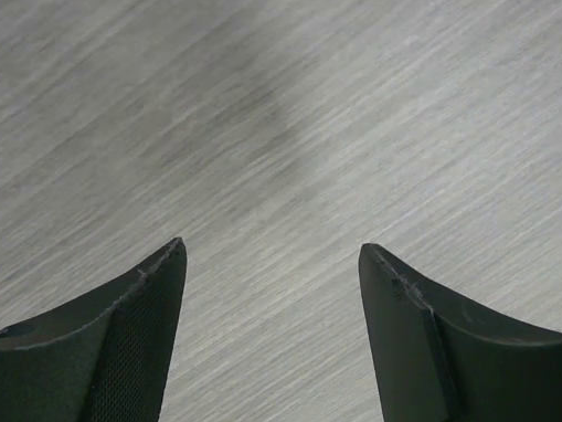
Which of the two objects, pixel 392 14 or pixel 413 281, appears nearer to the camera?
pixel 413 281

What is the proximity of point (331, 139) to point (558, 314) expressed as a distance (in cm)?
18.5

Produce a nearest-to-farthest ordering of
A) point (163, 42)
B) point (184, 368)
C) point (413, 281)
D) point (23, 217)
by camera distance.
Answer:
point (413, 281) → point (163, 42) → point (23, 217) → point (184, 368)

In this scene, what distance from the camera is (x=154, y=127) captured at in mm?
208

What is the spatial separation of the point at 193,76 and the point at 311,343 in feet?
0.535

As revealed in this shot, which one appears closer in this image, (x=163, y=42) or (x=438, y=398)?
(x=438, y=398)

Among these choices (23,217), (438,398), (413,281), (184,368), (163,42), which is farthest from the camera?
(184,368)

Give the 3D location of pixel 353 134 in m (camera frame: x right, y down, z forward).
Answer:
(0.037, -0.039, 0.217)

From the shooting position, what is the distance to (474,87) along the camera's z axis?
215 millimetres

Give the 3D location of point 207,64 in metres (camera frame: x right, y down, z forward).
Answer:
(-0.035, -0.068, 0.200)

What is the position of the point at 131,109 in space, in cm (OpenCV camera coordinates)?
(-7.1, -4.8, 20.4)

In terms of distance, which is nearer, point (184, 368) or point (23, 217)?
point (23, 217)

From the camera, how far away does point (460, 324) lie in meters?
0.078

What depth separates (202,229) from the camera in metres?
0.228

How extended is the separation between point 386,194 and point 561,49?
11.3 cm

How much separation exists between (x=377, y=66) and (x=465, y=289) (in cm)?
14.0

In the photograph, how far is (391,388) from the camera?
0.113m

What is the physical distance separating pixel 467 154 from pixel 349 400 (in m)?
0.167

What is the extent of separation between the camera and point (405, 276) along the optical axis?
10.9 cm

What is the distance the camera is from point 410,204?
0.766 ft

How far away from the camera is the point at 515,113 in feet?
0.725

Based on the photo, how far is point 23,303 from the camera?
0.765 ft

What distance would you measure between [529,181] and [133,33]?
0.714ft
